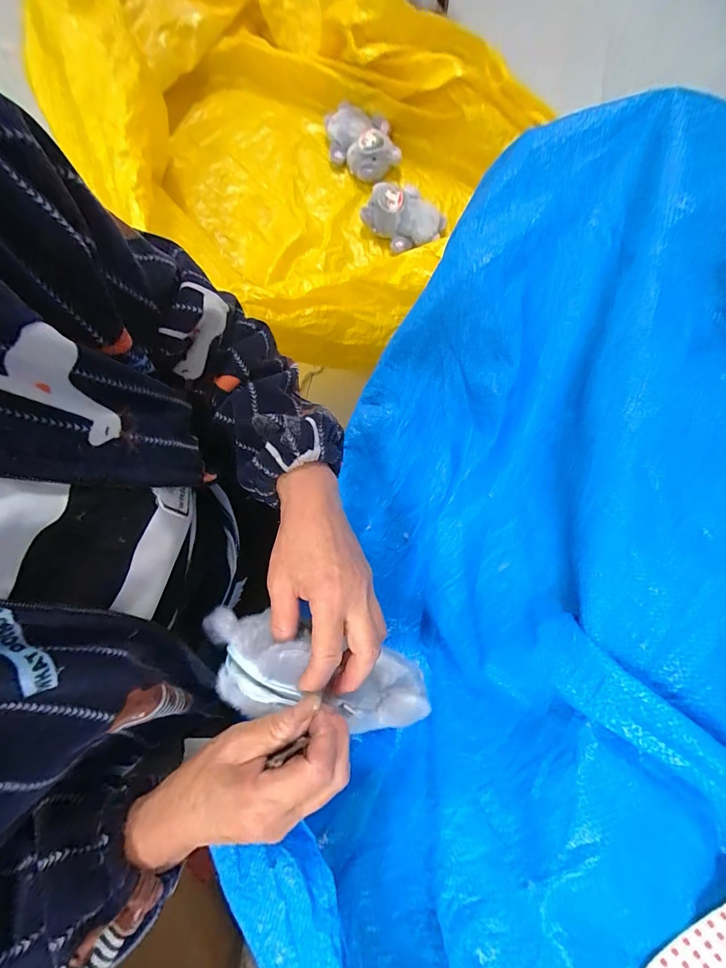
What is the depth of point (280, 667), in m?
0.268
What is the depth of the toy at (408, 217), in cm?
93.2
